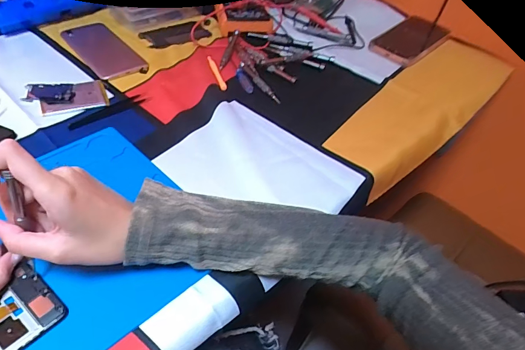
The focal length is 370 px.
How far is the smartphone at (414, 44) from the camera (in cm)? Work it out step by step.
Opposite edges: (369, 47), (449, 31)
Actual span across the line of sight ≈ 14.0 cm
Span in pixels = √((449 - 369)² + (47 - 31)²) = 82 px
Distance from the camera = focal length · actual span / span in pixels = 370 · 14.0 / 82 = 63.2 cm
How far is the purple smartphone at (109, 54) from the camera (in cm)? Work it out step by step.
Opposite edges: (60, 33), (147, 71)
Actual span across the line of sight ≈ 14.0 cm
Span in pixels = √((147 - 60)² + (71 - 33)²) = 95 px
Distance from the camera = focal length · actual span / span in pixels = 370 · 14.0 / 95 = 54.5 cm
